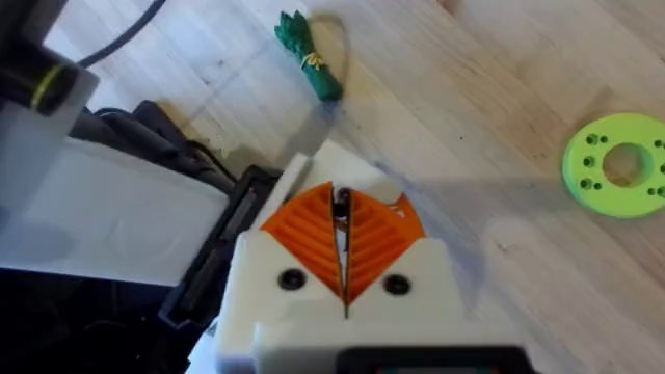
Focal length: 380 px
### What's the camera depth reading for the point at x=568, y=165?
Maybe 33.0 centimeters.

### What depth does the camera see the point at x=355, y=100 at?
Maybe 38.6 centimeters.

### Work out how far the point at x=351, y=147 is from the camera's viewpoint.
Roughly 38.7 centimeters from the viewpoint.

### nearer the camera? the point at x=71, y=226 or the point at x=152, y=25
That would be the point at x=71, y=226.

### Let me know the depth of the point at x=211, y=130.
42.0 centimeters from the camera.

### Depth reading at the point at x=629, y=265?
33.6 centimeters, roughly.

